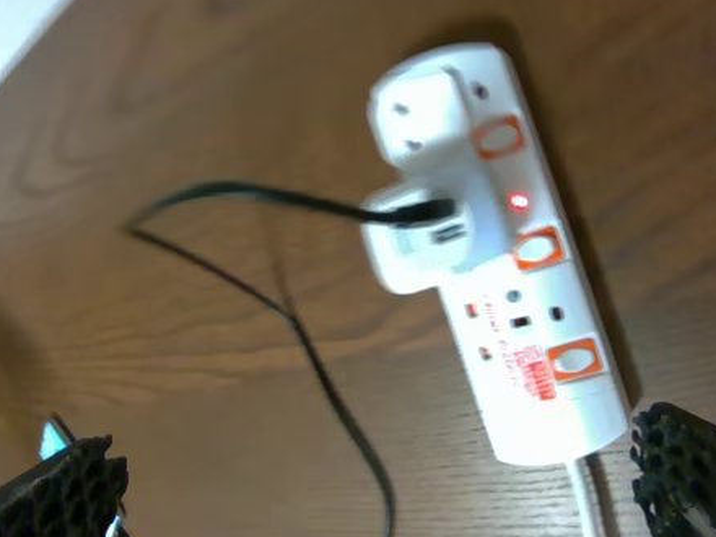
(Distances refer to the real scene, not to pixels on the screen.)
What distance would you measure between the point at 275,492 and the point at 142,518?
0.681 ft

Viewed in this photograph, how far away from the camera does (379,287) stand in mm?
323

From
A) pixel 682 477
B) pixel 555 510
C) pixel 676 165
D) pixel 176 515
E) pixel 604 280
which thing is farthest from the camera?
pixel 176 515

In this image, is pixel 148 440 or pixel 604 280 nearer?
pixel 604 280

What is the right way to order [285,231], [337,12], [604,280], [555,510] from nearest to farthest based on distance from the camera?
[604,280]
[555,510]
[337,12]
[285,231]

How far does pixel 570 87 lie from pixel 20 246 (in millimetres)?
572

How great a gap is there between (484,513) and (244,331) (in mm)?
206

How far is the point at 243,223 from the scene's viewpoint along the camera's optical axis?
378mm

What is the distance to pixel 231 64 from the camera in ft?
1.183

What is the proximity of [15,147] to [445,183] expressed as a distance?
1.669 ft

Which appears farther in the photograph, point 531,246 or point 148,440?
point 148,440

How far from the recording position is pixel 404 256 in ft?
0.806

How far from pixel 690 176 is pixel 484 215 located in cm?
9.2

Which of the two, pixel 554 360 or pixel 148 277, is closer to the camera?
pixel 554 360

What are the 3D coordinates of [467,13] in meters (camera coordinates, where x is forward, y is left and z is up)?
(0.268, -0.056, 0.129)

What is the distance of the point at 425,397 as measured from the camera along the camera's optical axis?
12.52 inches

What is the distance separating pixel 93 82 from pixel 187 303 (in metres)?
0.210

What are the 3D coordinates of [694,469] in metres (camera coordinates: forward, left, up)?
(0.080, -0.051, -0.031)

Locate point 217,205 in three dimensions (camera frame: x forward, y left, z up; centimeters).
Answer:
(39.0, 10.4, 4.6)

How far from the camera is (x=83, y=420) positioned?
55.5 cm

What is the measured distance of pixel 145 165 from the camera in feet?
1.405

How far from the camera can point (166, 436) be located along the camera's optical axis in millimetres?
475

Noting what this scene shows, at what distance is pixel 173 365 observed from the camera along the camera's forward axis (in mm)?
453
